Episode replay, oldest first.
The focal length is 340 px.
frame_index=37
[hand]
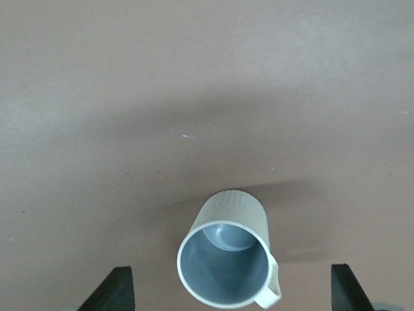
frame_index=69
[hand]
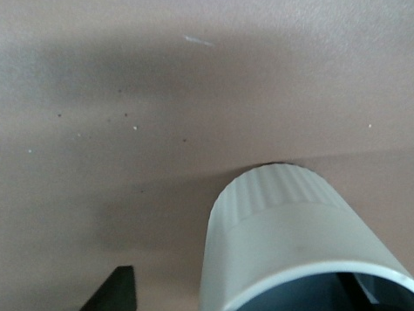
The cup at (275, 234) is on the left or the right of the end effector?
right

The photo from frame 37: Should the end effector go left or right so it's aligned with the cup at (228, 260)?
left

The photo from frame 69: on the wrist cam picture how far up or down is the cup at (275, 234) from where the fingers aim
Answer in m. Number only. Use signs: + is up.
0.034

